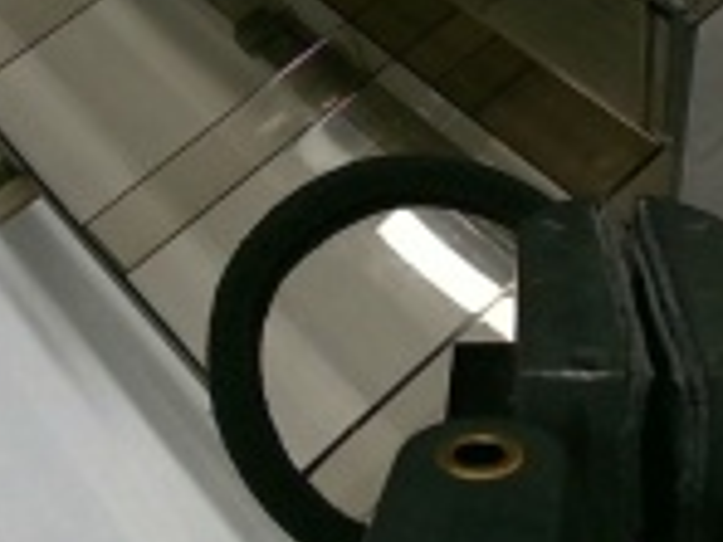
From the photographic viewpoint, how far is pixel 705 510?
7.4 cm

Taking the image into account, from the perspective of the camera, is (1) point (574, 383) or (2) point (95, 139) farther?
(2) point (95, 139)

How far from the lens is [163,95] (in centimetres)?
29.3

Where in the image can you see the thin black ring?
(271,363)

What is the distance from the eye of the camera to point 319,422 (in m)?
0.229

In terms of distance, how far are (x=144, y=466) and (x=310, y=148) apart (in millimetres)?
87

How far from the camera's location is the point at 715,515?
0.243 ft

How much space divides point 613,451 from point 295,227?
0.159 feet

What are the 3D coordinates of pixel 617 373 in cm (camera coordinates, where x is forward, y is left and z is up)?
(7.5, -1.9, -0.7)

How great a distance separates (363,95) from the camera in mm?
274

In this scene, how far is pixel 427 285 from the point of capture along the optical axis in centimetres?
24.2

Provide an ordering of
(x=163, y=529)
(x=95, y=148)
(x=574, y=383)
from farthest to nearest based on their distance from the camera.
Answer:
1. (x=95, y=148)
2. (x=163, y=529)
3. (x=574, y=383)

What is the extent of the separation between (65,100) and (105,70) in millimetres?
13

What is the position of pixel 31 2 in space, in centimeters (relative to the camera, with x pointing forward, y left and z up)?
(32.4, 9.4, 7.9)

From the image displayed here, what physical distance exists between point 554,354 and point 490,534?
0.019 meters

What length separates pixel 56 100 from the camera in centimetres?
30.1

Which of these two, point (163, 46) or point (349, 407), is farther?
point (163, 46)

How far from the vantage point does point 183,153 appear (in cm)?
28.0
